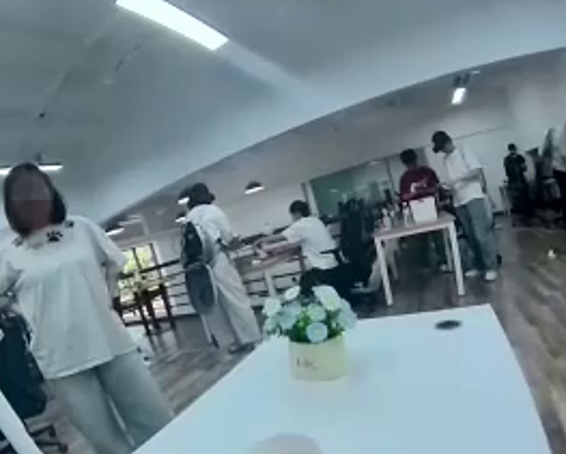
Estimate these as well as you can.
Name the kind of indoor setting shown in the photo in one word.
Office

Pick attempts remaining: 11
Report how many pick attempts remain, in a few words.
11 pick attempts

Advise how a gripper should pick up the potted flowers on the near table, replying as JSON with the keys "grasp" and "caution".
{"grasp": "Hold the pot by its sides and lift it upright", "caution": "Avoid squeezing or pulling the flowers"}

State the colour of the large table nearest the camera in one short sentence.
The nearest table is white.

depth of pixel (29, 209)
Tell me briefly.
101.5 centimetres from the camera.

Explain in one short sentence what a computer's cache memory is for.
Cache memory keeps frequently used data close to the processor so it can be reached quickly.

